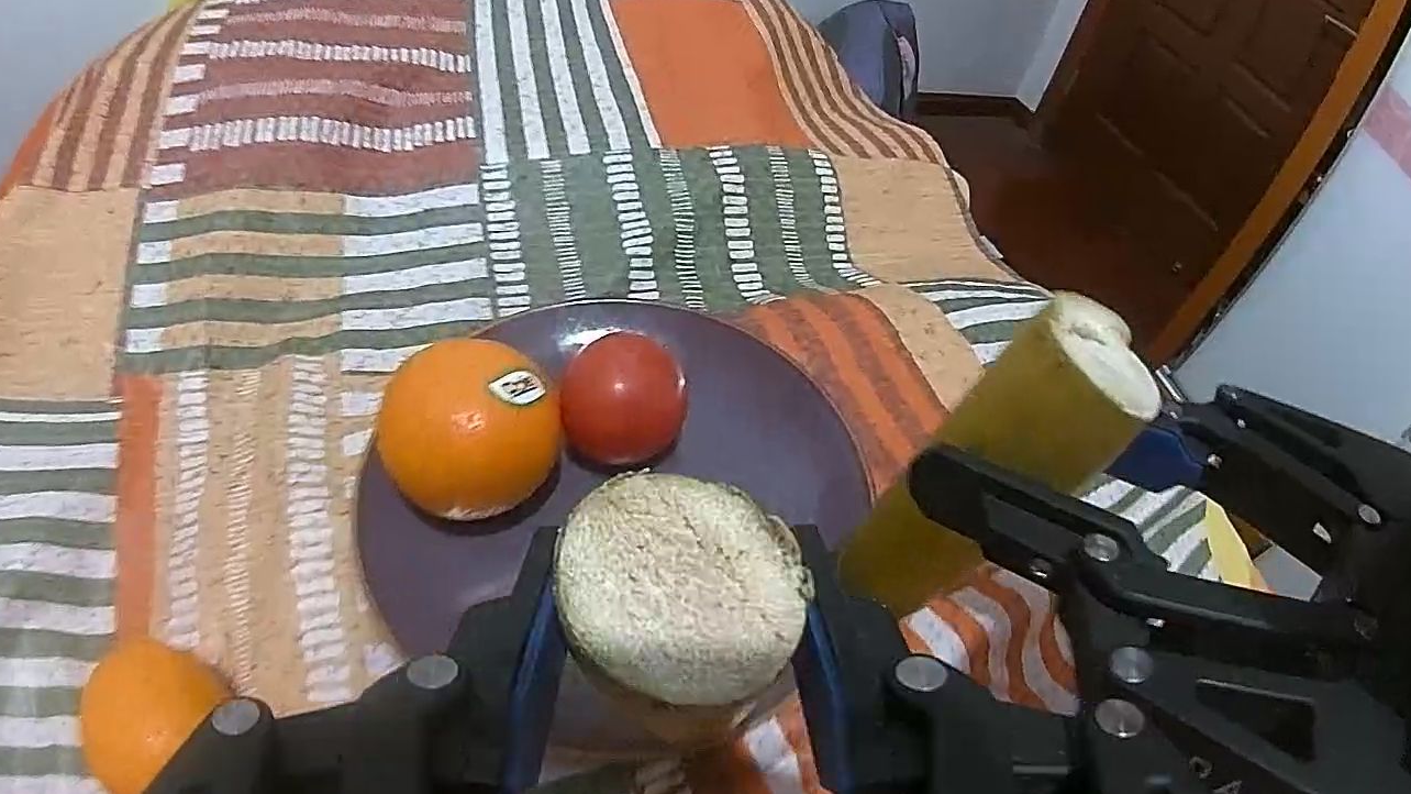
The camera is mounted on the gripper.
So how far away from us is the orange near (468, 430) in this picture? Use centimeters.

From the viewpoint of this photo, the orange near (468, 430) is 21.2 centimeters away.

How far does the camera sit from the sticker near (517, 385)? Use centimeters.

The distance from the camera to the sticker near (517, 385) is 22.2 centimeters.

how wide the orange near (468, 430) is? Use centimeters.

The span of the orange near (468, 430) from edge to edge is 6.4 centimeters.

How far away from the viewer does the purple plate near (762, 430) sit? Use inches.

Looking through the camera, the purple plate near (762, 430) is about 11.0 inches away.

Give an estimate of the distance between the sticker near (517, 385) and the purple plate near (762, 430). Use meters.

The distance separating the sticker near (517, 385) and the purple plate near (762, 430) is roughly 0.106 meters.

